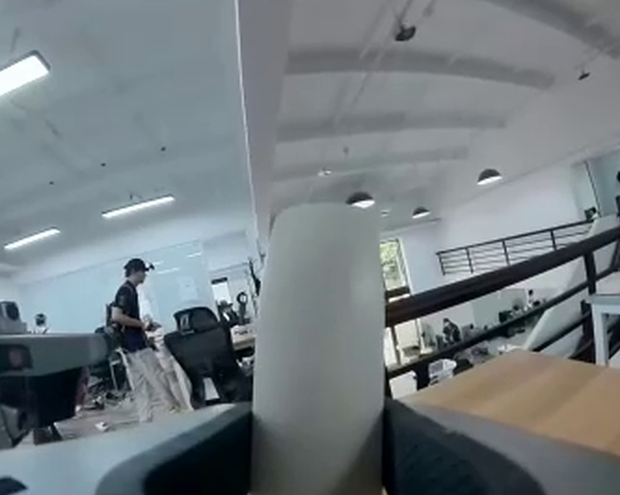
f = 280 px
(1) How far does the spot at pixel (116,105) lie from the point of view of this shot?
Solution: 2.896 meters
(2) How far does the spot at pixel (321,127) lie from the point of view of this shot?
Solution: 4.766 meters
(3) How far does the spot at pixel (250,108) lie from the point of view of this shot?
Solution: 1.502 meters
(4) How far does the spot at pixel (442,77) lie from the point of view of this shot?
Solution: 3.830 meters
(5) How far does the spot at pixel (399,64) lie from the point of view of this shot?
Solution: 3.471 meters
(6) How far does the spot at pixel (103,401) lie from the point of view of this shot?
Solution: 3.352 meters
